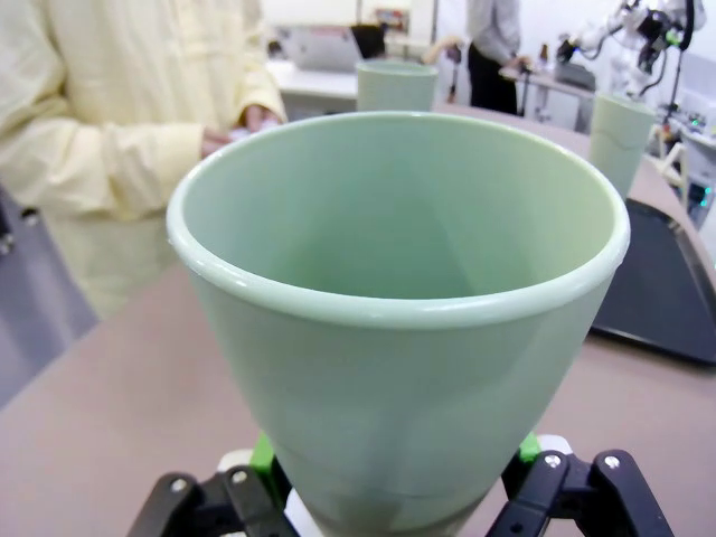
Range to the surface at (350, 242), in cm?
12 cm.
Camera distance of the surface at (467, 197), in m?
0.11 m.
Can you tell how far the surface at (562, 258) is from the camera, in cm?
9 cm.
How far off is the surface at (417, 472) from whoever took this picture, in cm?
7 cm.
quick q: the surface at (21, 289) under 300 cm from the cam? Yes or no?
Yes.
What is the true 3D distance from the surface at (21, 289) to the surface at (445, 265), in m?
2.15 m.
